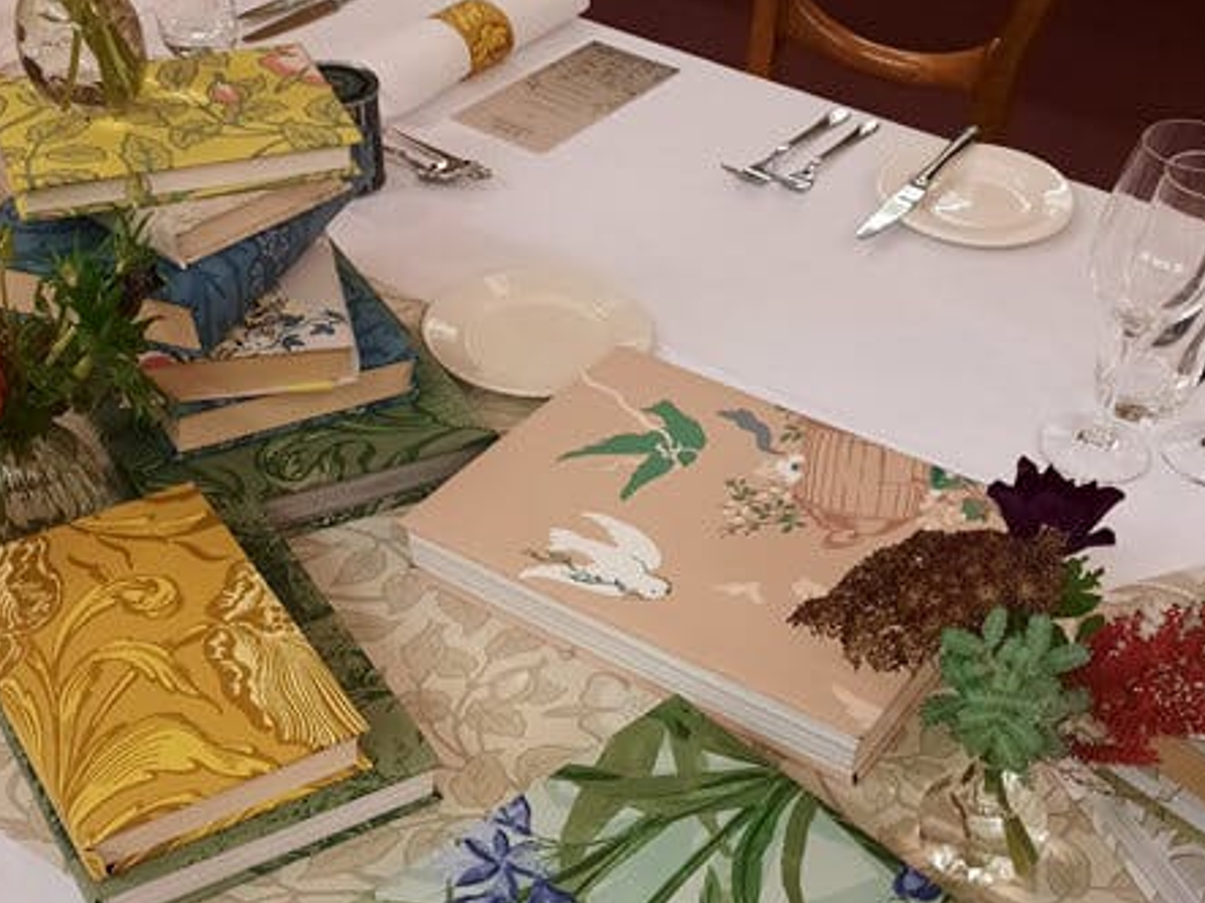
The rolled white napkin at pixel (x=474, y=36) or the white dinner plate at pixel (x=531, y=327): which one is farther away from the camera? the rolled white napkin
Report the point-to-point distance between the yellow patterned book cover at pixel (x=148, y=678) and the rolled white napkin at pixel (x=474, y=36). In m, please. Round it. about 0.7 metres
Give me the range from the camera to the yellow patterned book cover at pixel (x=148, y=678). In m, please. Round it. about 1.1 metres
